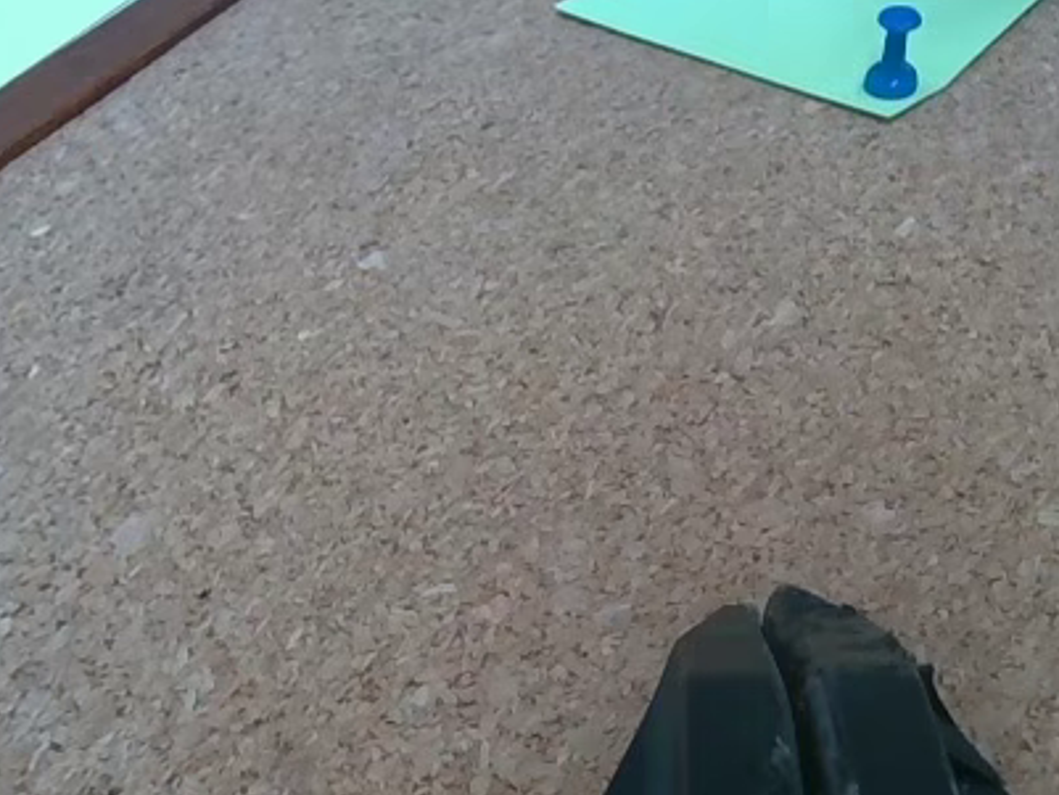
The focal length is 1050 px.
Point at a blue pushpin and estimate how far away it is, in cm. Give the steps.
Location: (891, 54)
Edges: (889, 99), (893, 7)
Span in the image = √((893 - 889)² + (99 - 7)²) = 92 px
Actual span ≈ 1.4 cm
Distance = focal length × actual span / span in the image = 1050 × 1.4 / 92 = 16.0 cm
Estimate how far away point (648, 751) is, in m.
0.076
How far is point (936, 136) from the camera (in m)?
0.163
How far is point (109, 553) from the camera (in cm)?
12.2
